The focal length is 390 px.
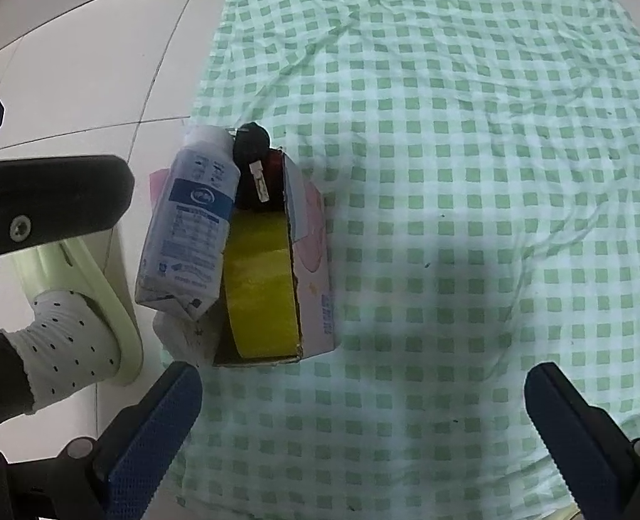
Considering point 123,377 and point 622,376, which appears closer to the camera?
point 622,376

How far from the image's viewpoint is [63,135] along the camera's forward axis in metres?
0.51

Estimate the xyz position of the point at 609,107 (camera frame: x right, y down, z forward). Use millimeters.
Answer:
(340, -186, 333)

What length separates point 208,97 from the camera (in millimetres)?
438

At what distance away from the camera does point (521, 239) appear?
1.135 ft

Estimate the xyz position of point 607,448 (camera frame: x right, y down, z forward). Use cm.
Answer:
(6.0, 4.1, 5.7)

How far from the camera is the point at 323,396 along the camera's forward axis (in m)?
0.36

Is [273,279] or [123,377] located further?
[123,377]

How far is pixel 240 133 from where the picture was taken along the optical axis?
26.6 centimetres

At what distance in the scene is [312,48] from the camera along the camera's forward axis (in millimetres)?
412

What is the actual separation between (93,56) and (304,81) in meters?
0.43

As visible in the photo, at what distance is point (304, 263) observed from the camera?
0.946ft

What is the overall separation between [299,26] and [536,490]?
0.61 m

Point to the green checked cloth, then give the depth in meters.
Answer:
[496, 150], 0.360 meters

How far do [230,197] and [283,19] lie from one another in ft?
1.08

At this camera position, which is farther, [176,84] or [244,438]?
[176,84]

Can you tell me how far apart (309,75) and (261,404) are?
1.206 feet

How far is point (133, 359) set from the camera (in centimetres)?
38.6
